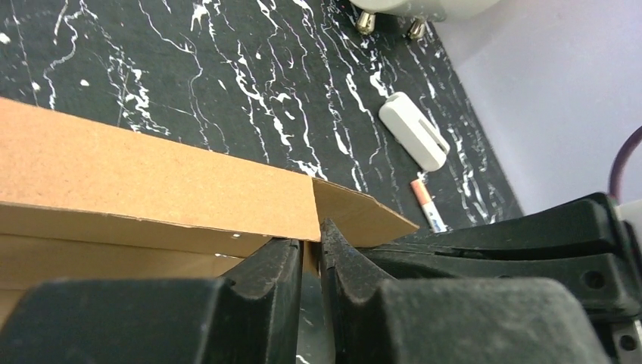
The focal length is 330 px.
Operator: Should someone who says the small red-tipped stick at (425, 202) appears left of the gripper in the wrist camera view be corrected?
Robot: Yes.
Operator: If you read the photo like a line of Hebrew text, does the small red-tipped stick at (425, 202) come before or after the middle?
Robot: Before.
